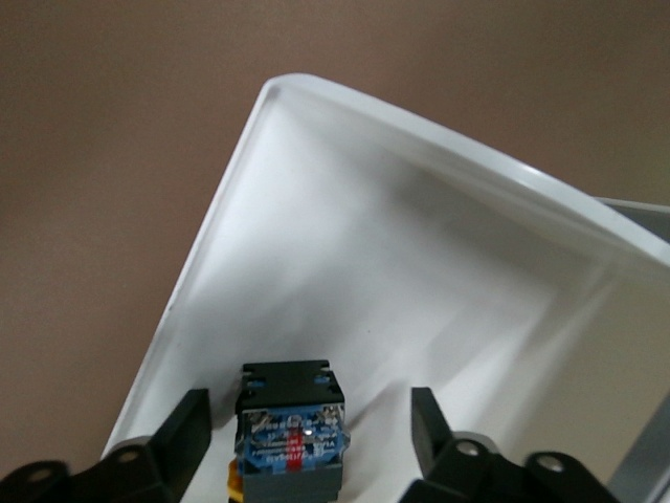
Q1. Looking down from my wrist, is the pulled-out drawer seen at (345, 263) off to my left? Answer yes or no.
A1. no

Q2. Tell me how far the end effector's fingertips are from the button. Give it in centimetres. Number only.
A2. 3.4

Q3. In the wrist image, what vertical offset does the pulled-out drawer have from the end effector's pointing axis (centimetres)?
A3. up: 5.7

